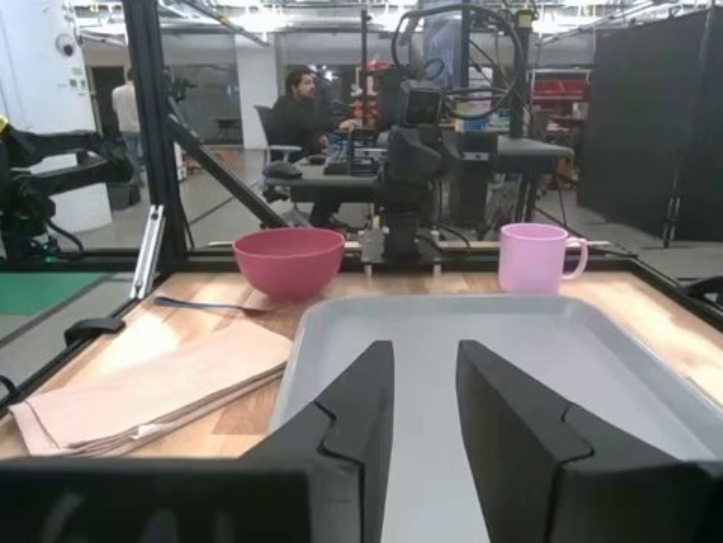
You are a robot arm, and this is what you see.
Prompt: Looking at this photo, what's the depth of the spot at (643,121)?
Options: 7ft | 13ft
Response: 13ft

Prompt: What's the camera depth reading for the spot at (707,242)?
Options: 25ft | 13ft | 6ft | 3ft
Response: 13ft

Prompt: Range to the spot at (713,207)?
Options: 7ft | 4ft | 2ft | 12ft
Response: 12ft

